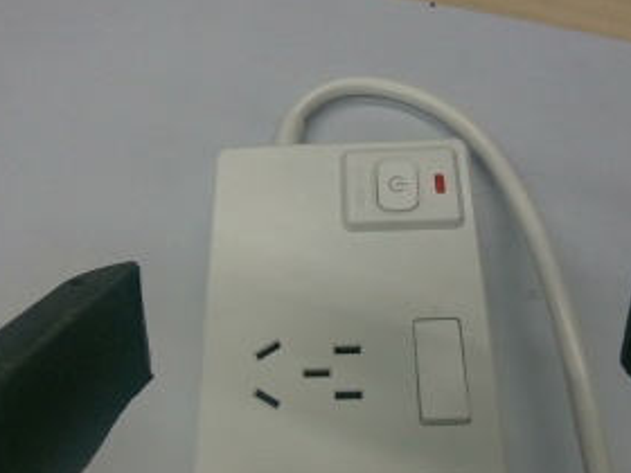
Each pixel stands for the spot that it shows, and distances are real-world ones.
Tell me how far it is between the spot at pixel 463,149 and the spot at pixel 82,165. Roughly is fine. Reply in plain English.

They're about 147 mm apart.

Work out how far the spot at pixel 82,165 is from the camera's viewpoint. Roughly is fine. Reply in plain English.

Around 200 mm.

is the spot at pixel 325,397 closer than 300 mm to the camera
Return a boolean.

true

